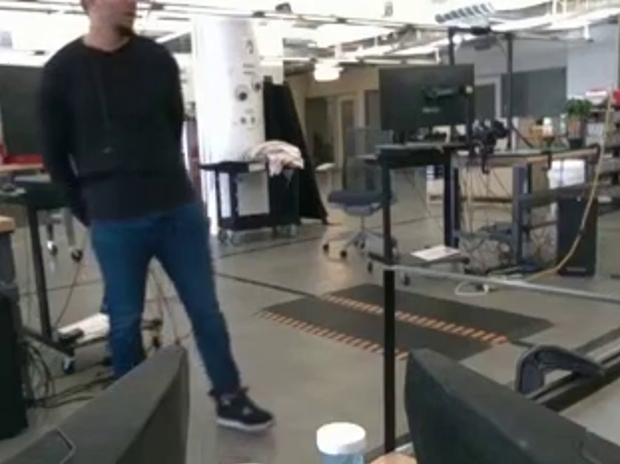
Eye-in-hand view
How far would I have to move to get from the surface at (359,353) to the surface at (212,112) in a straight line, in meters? ~1.90 m.
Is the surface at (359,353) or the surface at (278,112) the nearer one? The surface at (359,353).
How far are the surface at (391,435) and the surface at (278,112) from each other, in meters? ~3.57 m.
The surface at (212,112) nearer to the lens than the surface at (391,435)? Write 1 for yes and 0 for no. 0
